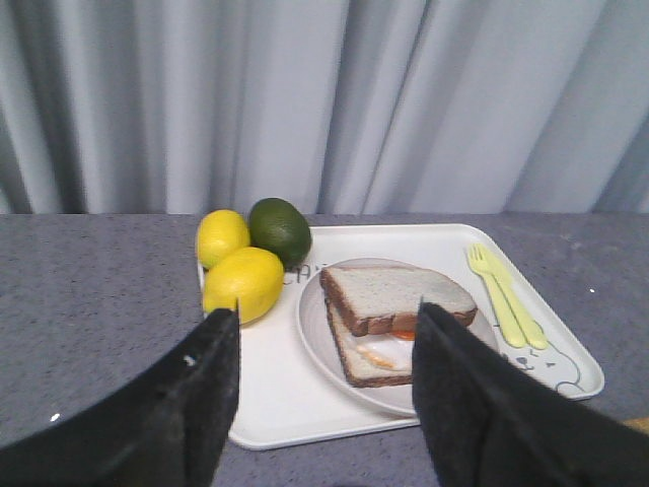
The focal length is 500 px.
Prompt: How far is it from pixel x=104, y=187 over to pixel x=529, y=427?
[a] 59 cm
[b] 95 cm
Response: [a]

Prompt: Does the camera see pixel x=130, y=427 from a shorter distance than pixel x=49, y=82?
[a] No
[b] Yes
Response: [b]

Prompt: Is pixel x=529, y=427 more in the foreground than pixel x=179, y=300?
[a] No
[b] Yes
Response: [b]

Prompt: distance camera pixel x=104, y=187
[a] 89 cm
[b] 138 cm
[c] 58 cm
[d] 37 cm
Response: [c]

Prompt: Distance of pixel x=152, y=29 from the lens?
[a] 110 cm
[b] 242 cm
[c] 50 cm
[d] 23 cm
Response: [c]

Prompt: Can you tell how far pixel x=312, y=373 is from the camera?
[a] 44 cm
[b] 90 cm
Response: [a]

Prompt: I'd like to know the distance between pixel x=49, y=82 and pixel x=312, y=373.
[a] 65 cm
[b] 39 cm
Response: [b]

